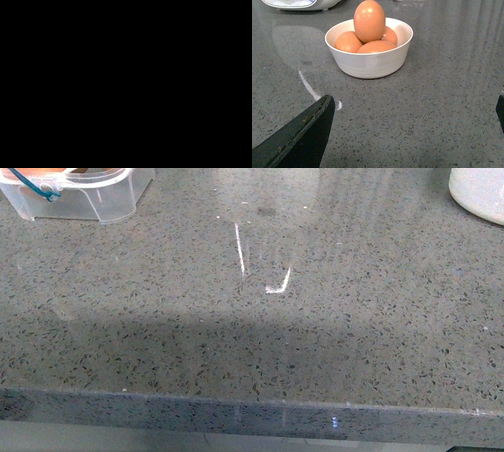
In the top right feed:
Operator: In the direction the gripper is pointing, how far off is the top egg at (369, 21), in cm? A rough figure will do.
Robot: 16 cm or so.
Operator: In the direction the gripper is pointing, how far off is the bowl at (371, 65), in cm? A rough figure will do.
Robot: 12 cm or so.
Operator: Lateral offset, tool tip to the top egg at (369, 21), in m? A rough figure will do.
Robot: 0.04 m to the left.
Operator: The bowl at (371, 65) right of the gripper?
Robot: No
